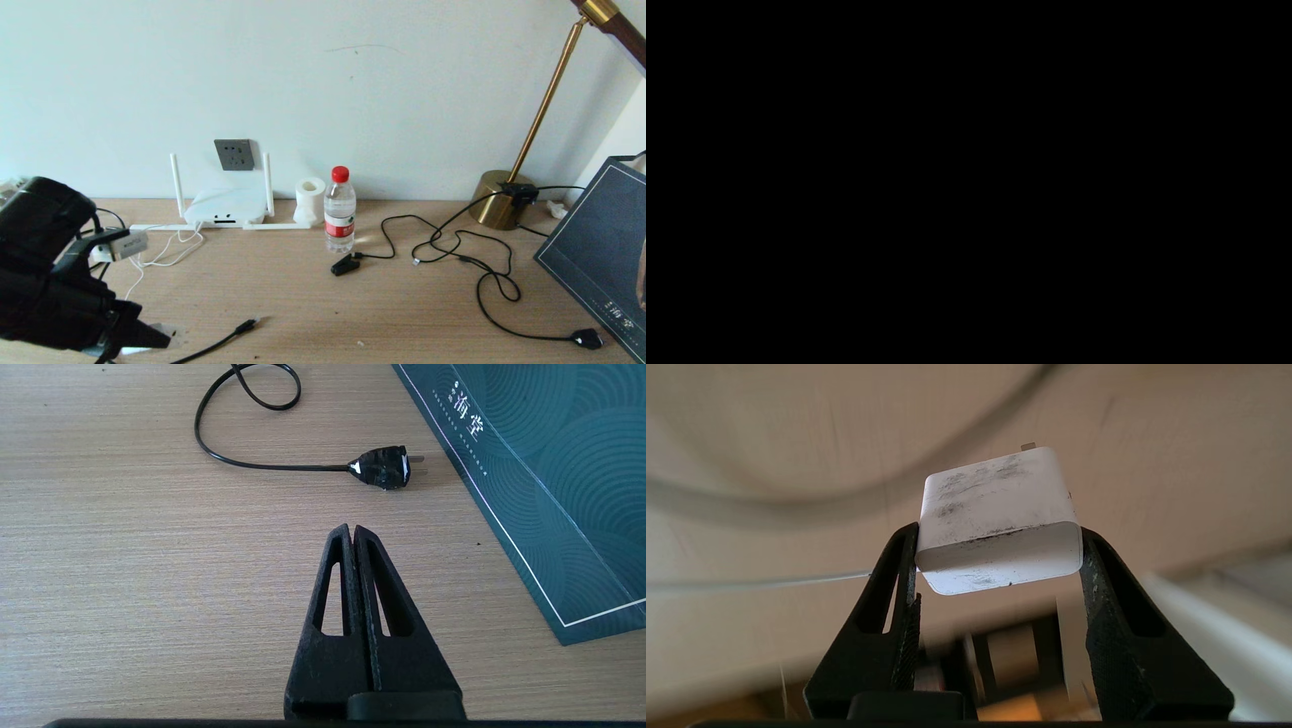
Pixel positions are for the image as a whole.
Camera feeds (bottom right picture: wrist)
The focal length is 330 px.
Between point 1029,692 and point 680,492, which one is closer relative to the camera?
point 680,492

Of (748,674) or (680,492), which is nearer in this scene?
(680,492)

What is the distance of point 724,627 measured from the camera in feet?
0.814

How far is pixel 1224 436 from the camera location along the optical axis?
0.254 metres

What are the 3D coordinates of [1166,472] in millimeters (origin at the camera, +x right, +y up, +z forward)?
(155, 62, 258)

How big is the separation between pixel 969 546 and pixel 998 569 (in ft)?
0.049

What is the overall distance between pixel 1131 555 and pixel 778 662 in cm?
31.5

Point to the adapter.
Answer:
(999, 520)

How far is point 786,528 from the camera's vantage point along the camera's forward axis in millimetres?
223

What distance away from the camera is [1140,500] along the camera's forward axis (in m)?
0.265

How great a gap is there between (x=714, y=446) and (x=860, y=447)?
0.084m

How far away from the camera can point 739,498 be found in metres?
0.209

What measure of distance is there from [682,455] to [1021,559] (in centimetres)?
21.4

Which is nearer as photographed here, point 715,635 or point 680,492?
point 680,492

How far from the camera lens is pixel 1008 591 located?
0.928ft

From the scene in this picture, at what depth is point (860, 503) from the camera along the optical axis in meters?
0.224

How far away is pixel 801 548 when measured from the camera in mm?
231

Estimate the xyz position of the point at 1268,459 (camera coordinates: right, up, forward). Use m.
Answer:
(0.246, 0.076, 0.270)
